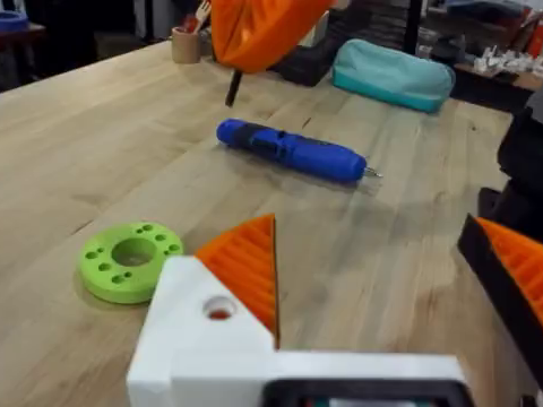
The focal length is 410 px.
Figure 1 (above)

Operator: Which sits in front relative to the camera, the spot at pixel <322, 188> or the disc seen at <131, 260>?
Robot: the disc seen at <131, 260>
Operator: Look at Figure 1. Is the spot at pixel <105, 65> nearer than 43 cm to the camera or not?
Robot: no
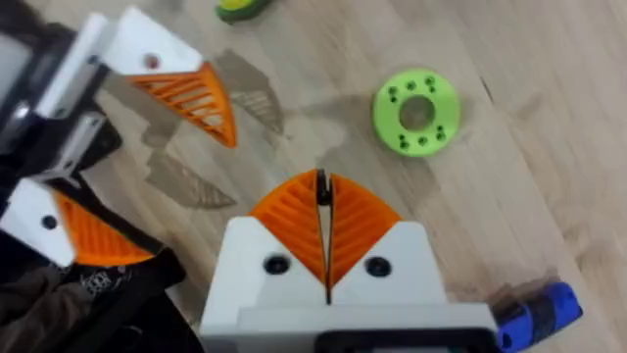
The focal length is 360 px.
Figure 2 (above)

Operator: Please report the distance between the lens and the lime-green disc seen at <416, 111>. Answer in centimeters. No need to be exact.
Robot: 38 cm
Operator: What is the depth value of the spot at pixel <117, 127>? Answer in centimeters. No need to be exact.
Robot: 41 cm
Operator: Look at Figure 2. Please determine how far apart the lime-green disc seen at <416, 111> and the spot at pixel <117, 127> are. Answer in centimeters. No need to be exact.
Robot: 34 cm
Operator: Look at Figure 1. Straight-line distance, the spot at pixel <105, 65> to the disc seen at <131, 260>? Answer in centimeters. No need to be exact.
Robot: 54 cm
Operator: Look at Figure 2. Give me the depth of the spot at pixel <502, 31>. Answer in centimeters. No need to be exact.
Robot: 37 cm
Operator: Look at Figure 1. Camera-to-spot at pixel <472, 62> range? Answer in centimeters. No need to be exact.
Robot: 152 cm
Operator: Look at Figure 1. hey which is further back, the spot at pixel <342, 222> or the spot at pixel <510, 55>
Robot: the spot at pixel <510, 55>
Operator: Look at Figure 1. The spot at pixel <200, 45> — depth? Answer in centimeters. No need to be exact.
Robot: 86 cm
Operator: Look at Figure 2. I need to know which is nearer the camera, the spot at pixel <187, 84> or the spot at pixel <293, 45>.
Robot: the spot at pixel <187, 84>
